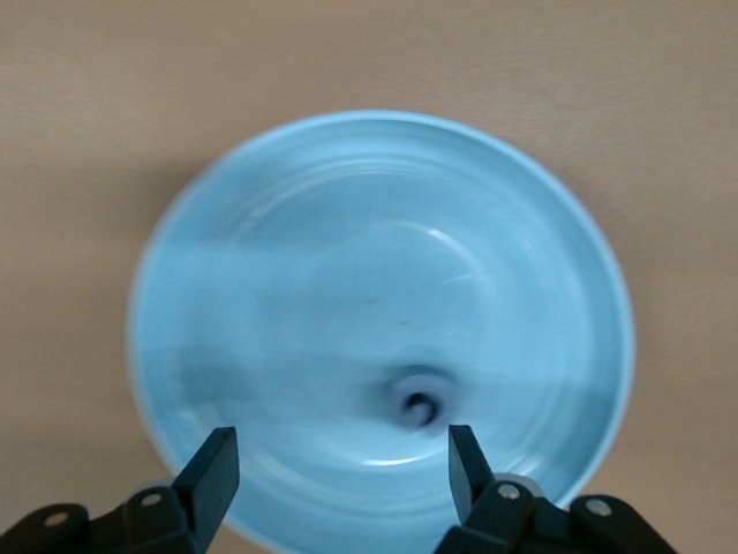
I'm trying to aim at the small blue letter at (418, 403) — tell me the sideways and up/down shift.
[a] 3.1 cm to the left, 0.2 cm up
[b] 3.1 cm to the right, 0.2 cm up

b

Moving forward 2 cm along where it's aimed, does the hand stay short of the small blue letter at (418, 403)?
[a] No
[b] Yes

b

